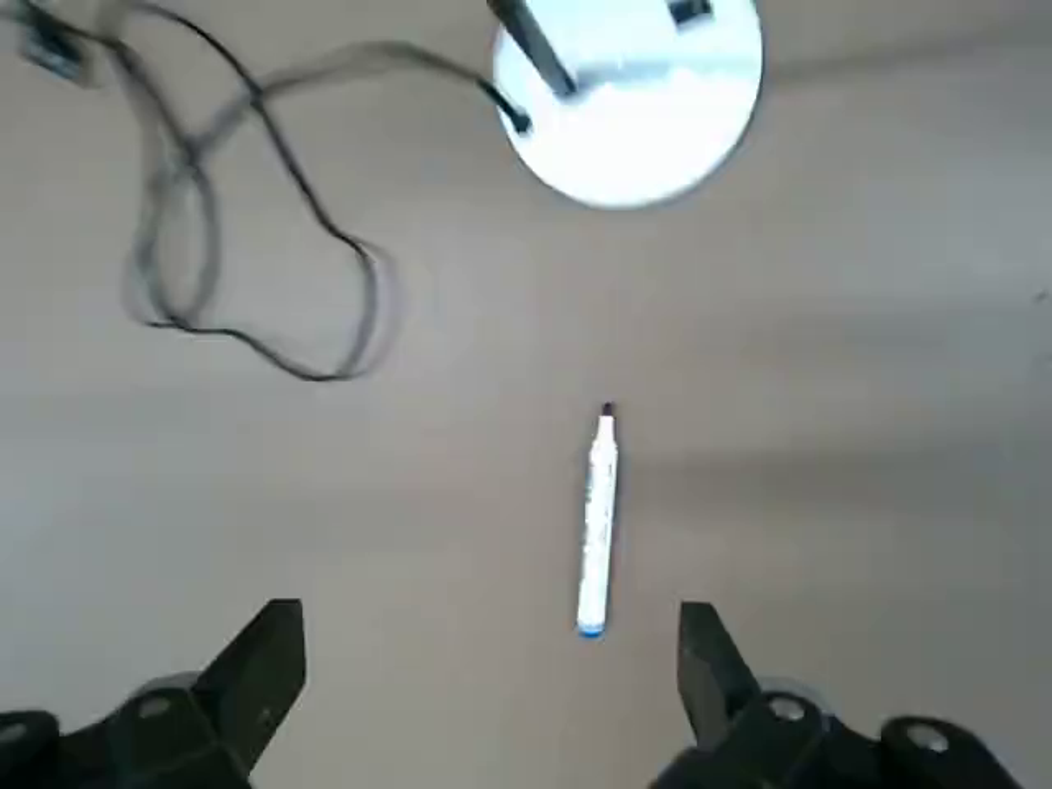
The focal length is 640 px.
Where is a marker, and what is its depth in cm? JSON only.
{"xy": [597, 549], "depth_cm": 36.7}
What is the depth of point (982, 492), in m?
0.335
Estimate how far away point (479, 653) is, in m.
0.397
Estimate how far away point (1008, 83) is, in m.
0.311
